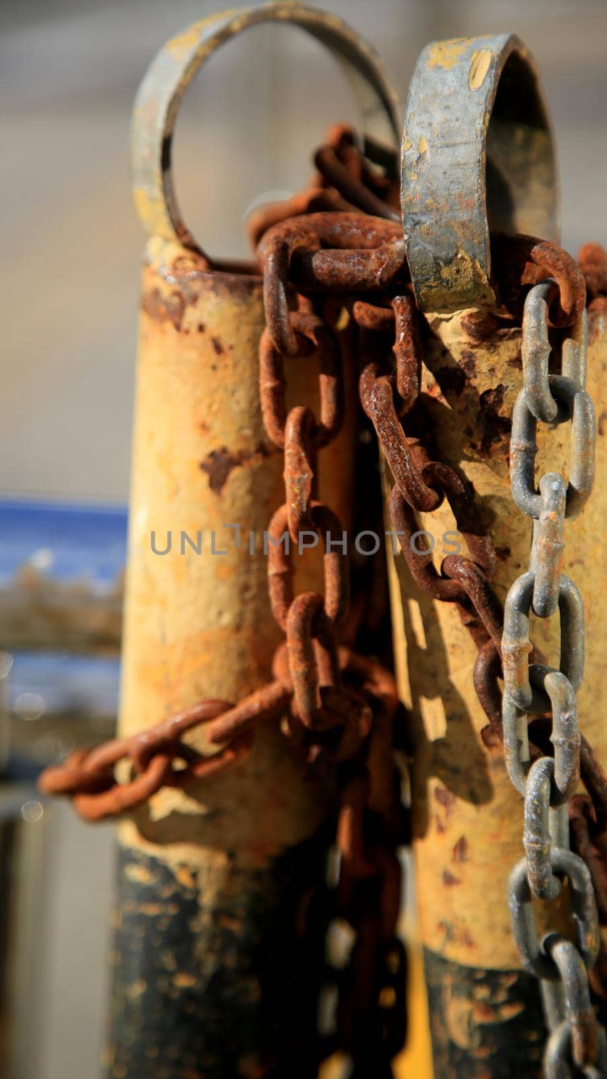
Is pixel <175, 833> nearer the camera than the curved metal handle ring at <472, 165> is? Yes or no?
No.

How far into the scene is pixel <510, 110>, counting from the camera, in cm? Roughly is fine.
50 centimetres.

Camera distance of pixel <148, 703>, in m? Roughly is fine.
0.51 metres.

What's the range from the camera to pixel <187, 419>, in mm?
495 millimetres.

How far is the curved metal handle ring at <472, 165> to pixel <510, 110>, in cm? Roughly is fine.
10 centimetres.

